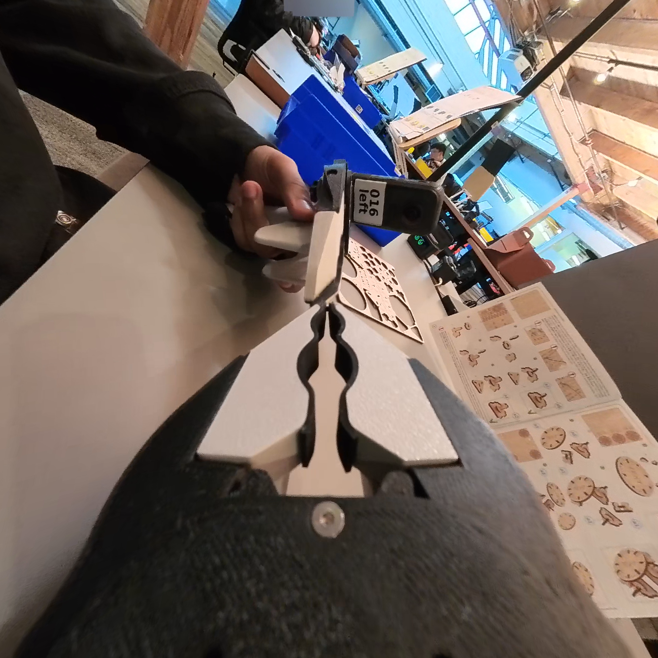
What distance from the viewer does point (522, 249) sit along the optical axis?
82.57 inches

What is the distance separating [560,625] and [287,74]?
102.5cm

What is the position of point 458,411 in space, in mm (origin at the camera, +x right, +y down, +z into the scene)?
(36, 23, 76)

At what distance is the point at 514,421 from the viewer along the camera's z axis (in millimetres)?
361

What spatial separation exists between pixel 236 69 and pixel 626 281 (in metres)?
2.387

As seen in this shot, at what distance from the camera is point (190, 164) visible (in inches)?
9.60

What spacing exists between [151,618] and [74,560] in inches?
3.95

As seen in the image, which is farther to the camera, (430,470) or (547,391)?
(547,391)

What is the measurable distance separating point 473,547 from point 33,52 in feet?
1.251

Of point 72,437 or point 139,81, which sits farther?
point 139,81

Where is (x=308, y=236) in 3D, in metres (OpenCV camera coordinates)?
(-0.013, -0.060, 0.180)

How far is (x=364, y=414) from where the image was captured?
0.244ft

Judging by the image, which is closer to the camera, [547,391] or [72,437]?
[72,437]

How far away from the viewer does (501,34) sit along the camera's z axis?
4.740 m

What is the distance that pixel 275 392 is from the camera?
0.265 feet

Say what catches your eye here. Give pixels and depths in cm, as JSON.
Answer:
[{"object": "laser-cut wooden sheet", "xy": [377, 299], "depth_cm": 40.6}, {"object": "printed instruction sheet", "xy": [534, 374], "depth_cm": 36.9}, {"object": "black sleeve", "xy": [171, 117], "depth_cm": 23.3}]

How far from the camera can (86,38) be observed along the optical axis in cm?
21.5

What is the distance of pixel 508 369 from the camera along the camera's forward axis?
38.6 cm
